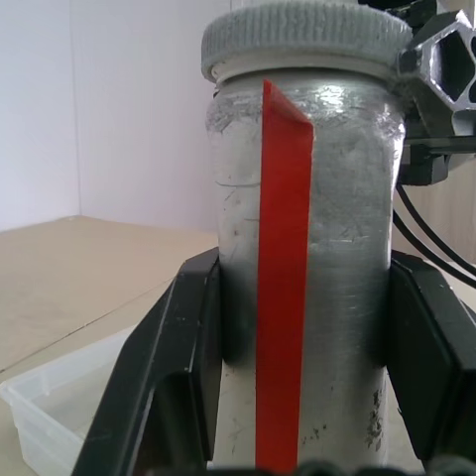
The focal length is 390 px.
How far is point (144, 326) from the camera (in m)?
0.067
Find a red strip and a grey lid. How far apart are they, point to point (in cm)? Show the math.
Red strip: at (287, 129), depth: about 7.0 cm
Grey lid: at (355, 32), depth: about 6.9 cm
Difference across the image: about 2.1 cm
Depth difference = 7.0 - 6.9 = 0.1 cm
Distance = sqrt(difference across the image^2 + depth difference^2) = sqrt(2.1^2 + 0.1^2) = 2.1 cm
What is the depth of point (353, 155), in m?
0.073
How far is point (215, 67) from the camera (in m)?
0.079
